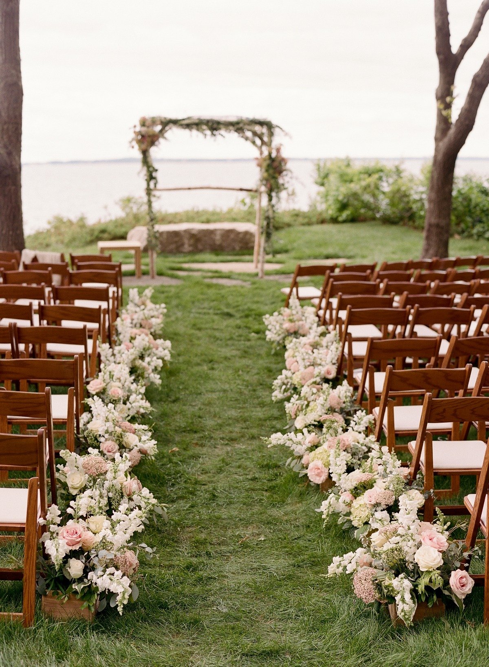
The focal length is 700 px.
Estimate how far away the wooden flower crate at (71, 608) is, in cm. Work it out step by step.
Edge pixels: (41, 605), (95, 609)
Physical span ~ 22.9 cm
Apparent span = sqrt((95 - 41)**2 + (609 - 605)**2) = 54 px
Depth = focal length * physical span / apparent span = 700 * 22.9 / 54 = 296.9 cm
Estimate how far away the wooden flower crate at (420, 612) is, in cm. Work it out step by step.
Edge pixels: (389, 615), (445, 606)
Physical span ~ 24.1 cm
Apparent span = sqrt((445 - 389)**2 + (615 - 606)**2) = 57 px
Depth = focal length * physical span / apparent span = 700 * 24.1 / 57 = 296.0 cm
